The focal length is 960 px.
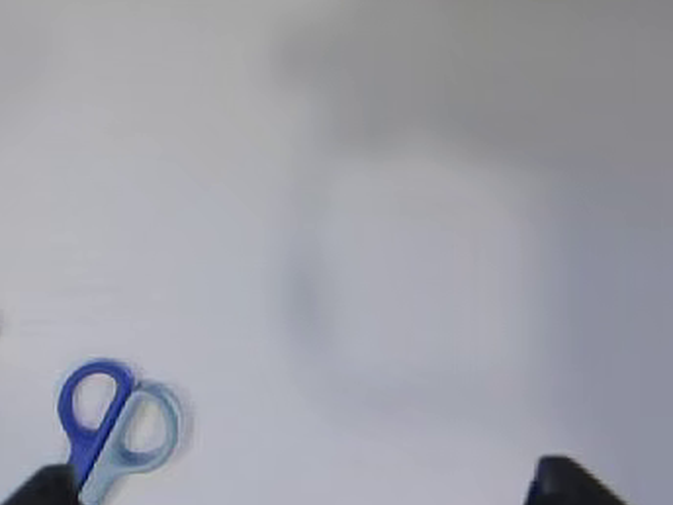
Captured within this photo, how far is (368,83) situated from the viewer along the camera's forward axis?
15.04 inches

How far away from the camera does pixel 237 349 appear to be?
15.15 inches

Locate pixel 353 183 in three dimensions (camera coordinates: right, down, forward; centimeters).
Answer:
(0.7, -2.7, 38.1)

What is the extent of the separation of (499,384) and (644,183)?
0.092 metres

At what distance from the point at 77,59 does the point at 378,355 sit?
0.577 ft

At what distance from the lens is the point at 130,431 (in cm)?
38.9

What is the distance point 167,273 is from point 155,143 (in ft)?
0.176

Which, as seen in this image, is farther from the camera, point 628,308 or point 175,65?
point 175,65

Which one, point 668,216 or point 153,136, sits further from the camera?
point 153,136

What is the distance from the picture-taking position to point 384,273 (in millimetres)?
377

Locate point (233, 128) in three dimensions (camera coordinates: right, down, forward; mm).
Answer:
(-42, -50, 390)

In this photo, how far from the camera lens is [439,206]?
375 mm

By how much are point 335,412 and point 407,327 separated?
1.73 inches

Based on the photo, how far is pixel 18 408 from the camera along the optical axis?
1.306 feet

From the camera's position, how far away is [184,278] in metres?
0.390

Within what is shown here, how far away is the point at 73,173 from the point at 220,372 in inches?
4.11

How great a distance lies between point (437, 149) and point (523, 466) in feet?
0.413

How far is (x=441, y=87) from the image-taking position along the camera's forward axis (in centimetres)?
37.8

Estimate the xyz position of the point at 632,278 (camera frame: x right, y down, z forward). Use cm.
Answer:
(11.0, 1.0, 36.2)

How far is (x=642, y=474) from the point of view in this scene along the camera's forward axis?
0.358 meters
